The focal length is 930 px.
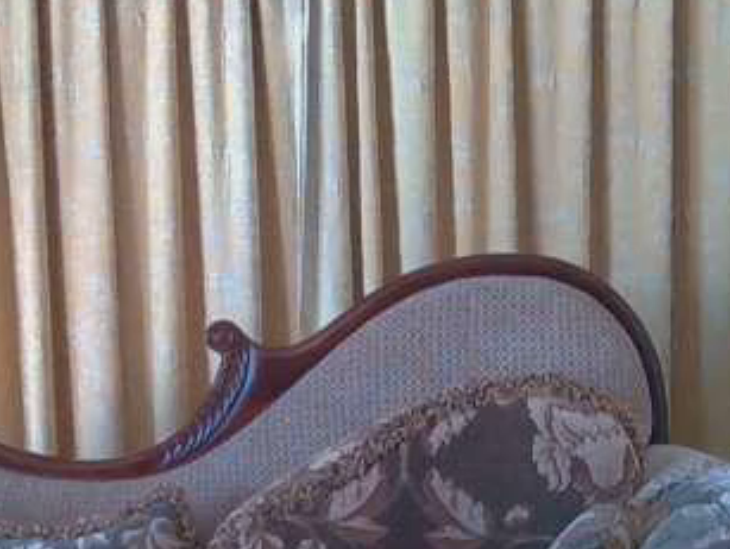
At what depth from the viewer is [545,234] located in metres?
2.380

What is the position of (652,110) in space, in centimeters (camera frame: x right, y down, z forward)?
(67.5, -38.1, 238.3)

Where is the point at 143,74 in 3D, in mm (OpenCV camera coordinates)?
(-547, -491, 2319)

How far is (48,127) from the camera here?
2305mm

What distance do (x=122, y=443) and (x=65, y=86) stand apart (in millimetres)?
903

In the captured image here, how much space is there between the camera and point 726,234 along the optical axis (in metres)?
2.383

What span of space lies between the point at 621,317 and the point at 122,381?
1.197 m

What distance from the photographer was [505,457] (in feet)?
4.874

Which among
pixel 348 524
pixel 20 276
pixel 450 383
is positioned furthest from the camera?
pixel 20 276

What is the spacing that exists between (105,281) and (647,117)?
4.492 ft

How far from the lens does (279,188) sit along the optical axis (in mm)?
2315

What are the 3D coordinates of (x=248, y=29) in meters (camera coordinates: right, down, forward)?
(-0.287, -0.588, 2.321)

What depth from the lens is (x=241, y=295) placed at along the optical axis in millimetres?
2276

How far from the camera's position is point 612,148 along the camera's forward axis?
2.390 meters

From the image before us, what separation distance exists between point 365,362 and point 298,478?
0.981 ft

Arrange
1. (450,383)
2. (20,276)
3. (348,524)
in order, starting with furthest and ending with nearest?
(20,276), (450,383), (348,524)

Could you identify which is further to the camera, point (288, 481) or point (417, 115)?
point (417, 115)

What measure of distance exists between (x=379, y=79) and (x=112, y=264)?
2.609 ft

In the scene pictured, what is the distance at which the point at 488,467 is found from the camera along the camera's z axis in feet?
4.864

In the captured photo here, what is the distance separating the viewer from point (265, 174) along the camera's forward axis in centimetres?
231.2

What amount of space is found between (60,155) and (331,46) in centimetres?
71.9

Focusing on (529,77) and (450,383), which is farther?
(529,77)

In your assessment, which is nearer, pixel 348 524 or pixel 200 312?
pixel 348 524
